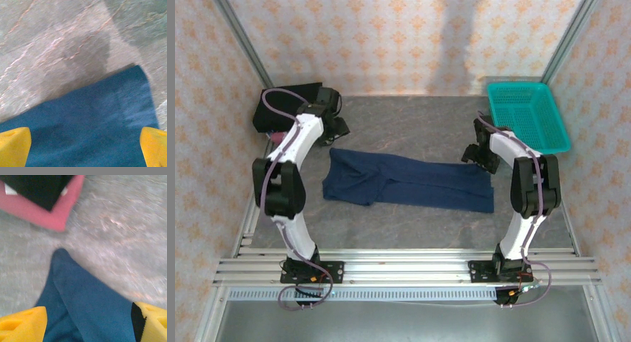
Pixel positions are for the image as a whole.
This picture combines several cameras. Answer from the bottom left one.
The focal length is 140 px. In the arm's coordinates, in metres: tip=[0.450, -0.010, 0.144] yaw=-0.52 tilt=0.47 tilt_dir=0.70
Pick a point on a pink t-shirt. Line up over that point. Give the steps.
Pink t-shirt: pixel (55, 208)
Spot straight below the gripper: (76, 281)
Gap right in the image: about -0.025 m
Gap up in the image: about 0.090 m
Image right, in the arm's axes = (cos(yaw), sin(yaw)) = (cos(-0.52), sin(-0.52)) = (0.868, -0.497)
Image up, in the arm's axes = (-sin(yaw), cos(yaw)) = (0.497, 0.868)
Move = gap right * image right + gap up * image up = -0.025 * (0.868, -0.497) + 0.090 * (0.497, 0.868) = (0.023, 0.091) m
New position = tip + move = (0.450, -0.010) + (0.023, 0.091) = (0.473, 0.081) m
Length of the move = sqrt(0.023^2 + 0.091^2) = 0.094 m
Lined up before moving (within 0.02 m)? 0.094 >= 0.02, so no
